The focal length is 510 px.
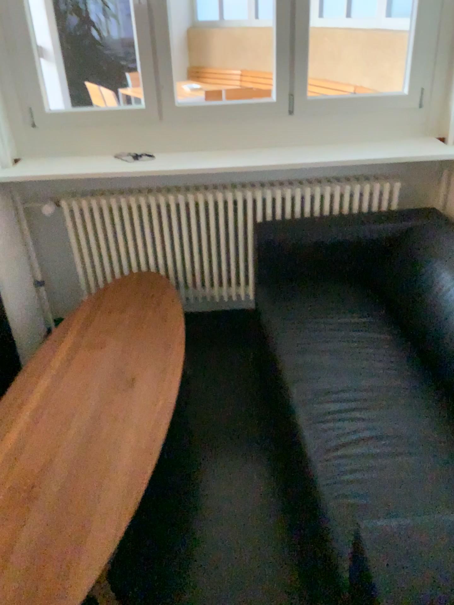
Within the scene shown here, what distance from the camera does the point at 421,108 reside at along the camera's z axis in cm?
244

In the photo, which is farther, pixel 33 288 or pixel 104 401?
pixel 33 288

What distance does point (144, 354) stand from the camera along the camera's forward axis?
1.89m

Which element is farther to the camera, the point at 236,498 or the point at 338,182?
the point at 338,182

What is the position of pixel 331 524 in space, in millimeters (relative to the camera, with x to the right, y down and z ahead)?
(261, 569, 1261)

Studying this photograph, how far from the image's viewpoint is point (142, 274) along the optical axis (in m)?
2.49

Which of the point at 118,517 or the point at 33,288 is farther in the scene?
the point at 33,288

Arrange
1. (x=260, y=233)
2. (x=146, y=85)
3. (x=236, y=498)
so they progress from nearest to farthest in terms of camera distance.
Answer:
(x=236, y=498) < (x=260, y=233) < (x=146, y=85)

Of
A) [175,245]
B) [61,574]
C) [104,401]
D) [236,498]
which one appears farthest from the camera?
[175,245]

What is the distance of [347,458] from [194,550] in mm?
618

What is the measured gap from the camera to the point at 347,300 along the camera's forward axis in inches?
84.6

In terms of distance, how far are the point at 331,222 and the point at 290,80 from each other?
0.68m

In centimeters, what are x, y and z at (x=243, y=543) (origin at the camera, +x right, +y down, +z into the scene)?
(6, 80, 163)

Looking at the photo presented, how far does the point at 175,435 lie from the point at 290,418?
492mm

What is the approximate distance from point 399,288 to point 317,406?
77 cm

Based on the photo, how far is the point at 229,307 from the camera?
2762 millimetres

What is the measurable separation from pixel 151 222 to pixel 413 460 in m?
1.66

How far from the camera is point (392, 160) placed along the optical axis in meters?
2.20

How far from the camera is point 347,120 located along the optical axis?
2.47 meters

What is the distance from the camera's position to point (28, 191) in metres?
2.41

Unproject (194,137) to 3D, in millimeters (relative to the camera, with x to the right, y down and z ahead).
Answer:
(-157, -779, 2484)

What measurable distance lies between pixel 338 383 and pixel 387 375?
18 cm

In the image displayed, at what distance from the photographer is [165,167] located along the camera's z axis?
234cm
